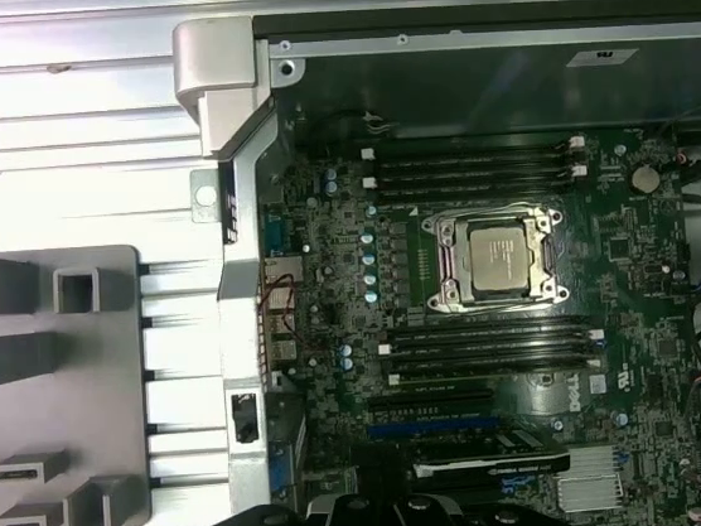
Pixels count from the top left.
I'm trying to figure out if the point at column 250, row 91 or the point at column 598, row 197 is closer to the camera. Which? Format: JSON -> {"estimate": "point at column 250, row 91"}
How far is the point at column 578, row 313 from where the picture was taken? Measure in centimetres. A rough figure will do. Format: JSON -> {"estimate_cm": 36}
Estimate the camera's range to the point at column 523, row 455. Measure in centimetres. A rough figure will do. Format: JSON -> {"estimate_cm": 28}
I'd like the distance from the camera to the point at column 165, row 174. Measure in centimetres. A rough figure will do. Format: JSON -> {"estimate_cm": 38}
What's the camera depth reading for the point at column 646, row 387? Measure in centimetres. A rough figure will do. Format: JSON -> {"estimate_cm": 36}
